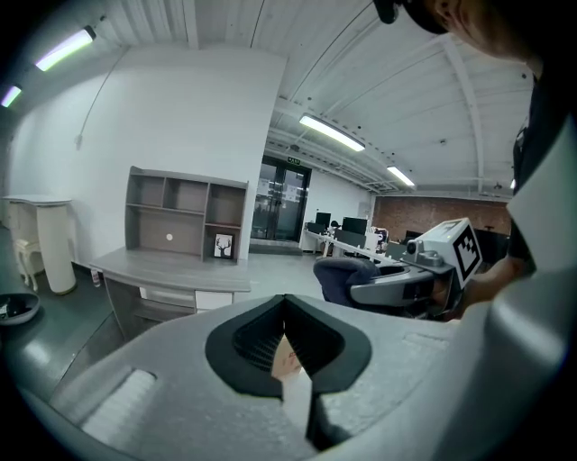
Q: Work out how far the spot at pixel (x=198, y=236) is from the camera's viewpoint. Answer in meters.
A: It's 0.94 m away.
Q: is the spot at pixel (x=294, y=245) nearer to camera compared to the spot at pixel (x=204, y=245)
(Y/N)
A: N
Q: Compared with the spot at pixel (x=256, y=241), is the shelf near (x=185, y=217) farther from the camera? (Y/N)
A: N
